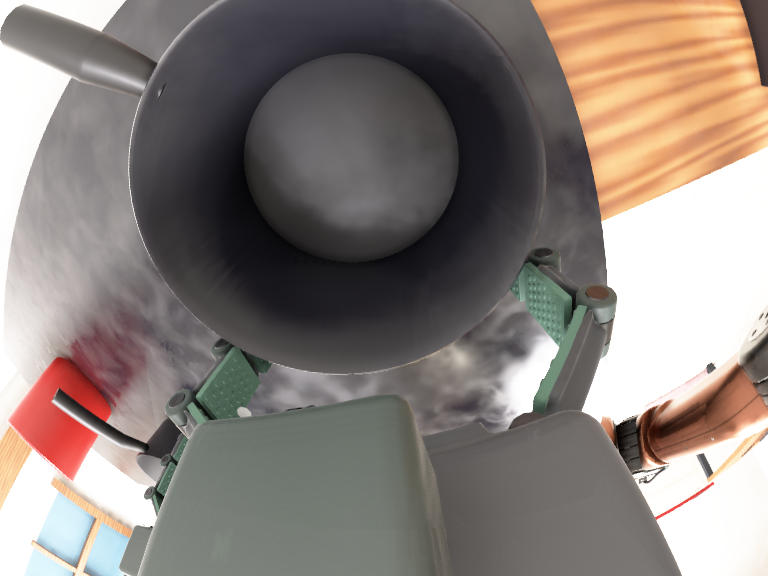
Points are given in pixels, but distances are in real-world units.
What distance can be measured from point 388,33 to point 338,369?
0.151 meters

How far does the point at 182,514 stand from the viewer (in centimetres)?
2.2

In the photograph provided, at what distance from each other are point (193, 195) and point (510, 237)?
0.149m

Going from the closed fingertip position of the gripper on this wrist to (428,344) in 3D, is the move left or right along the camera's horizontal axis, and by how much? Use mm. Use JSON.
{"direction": "right", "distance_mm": 24}

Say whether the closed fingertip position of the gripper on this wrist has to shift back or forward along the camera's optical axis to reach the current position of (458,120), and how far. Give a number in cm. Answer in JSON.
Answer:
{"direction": "back", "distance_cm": 3.1}

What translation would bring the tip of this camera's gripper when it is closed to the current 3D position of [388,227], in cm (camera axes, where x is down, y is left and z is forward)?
(-3.8, -0.8, 1.6)

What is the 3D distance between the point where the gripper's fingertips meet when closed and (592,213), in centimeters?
16.0

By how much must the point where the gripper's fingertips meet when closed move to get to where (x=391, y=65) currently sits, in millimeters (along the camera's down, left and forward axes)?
(-121, -9, -35)

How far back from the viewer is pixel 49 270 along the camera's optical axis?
0.227 meters

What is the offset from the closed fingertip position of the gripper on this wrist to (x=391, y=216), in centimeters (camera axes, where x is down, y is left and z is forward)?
(-4.4, -0.9, 1.2)

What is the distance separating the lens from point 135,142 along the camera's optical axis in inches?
3.25

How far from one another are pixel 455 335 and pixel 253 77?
0.158 metres

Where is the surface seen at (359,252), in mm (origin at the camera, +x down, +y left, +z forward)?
(-23, 16, 199)

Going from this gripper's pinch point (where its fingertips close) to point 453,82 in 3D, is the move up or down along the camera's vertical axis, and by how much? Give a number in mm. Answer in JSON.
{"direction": "up", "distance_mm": 91}

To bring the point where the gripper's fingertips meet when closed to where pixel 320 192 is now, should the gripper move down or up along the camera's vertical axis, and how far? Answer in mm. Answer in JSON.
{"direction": "up", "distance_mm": 58}

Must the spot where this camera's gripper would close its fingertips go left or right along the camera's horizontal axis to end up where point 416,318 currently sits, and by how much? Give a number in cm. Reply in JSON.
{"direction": "right", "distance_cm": 2.0}

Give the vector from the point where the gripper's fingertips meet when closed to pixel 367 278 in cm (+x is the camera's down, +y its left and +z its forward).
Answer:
(-0.6, 0.5, 1.5)

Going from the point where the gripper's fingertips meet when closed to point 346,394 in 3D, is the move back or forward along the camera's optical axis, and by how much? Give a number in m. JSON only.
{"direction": "forward", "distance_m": 0.111}

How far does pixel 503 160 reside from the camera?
0.109 metres

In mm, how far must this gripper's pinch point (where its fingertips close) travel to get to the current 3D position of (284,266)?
58
